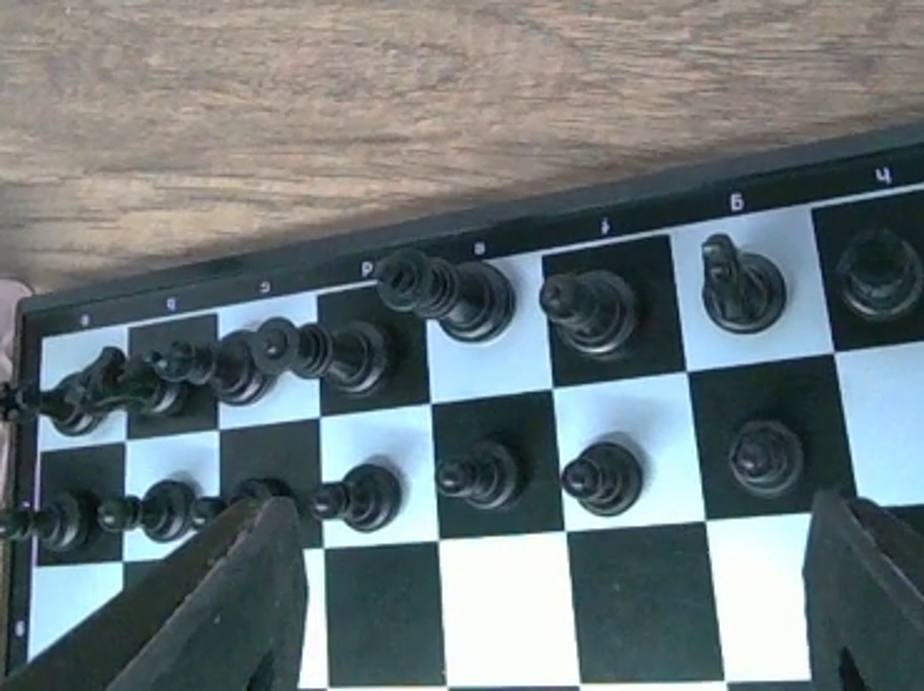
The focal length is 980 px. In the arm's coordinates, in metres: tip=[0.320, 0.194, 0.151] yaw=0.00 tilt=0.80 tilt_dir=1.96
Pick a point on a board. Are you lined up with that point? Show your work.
Board: pixel (538, 649)
Spot straight below the gripper: (761, 524)
Error right in the image ≈ -0.050 m
Error up in the image ≈ -0.027 m
Image right, in the arm's axes = (cos(yaw), sin(yaw)) = (cos(0.00), sin(0.00)) = (1.000, 0.000)
Image up, in the arm's axes = (-sin(yaw), cos(yaw)) = (0.000, 1.000)
Move = error right · image right + error up · image up = -0.050 · (1.000, 0.000) + (-0.027) · (0.000, 1.000) = (-0.050, -0.027) m
Target = tip + move = (0.320, 0.194) + (-0.050, -0.027) = (0.270, 0.167) m
Length of the move = √((-0.050)² + (-0.027)²) = 0.057 m
Lined up (within 0.02 m)? 0.057 ≥ 0.02, so no
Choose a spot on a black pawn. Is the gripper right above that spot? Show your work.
Black pawn: pixel (600, 480)
Spot straight below the gripper: (761, 524)
Error right in the image ≈ -0.029 m
Error up in the image ≈ 0.009 m
Image right, in the arm's axes = (cos(yaw), sin(yaw)) = (cos(0.00), sin(0.00)) = (1.000, 0.000)
Image up, in the arm's axes = (-sin(yaw), cos(yaw)) = (0.000, 1.000)
Move = error right · image right + error up · image up = -0.029 · (1.000, 0.000) + 0.009 · (0.000, 1.000) = (-0.029, 0.009) m
Target = tip + move = (0.320, 0.194) + (-0.029, 0.009) = (0.291, 0.203) m
Length of the move = √((-0.029)² + 0.009²) = 0.030 m
Lined up (within 0.02 m)? 0.030 ≥ 0.02, so no
